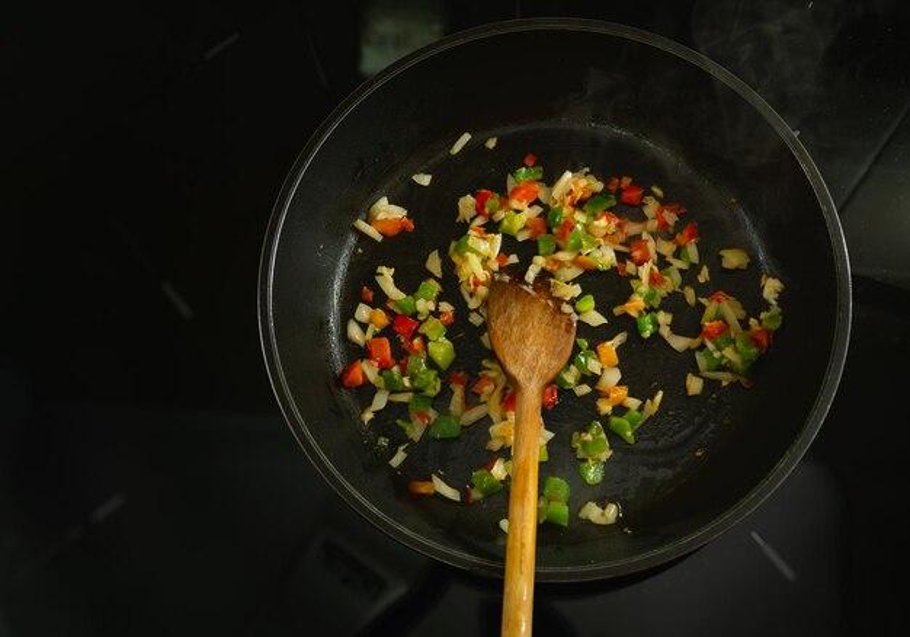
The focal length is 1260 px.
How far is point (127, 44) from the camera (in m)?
0.654
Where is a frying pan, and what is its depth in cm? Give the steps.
Location: (608, 137)
Edges: (276, 202), (839, 368)
Span in the image = √((839 − 276)² + (368 − 202)²) = 587 px
Physical span ≈ 27.5 cm
Depth = focal length × physical span / span in the image = 1260 × 27.5 / 587 = 59.0 cm
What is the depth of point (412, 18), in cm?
65.2
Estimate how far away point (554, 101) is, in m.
0.628
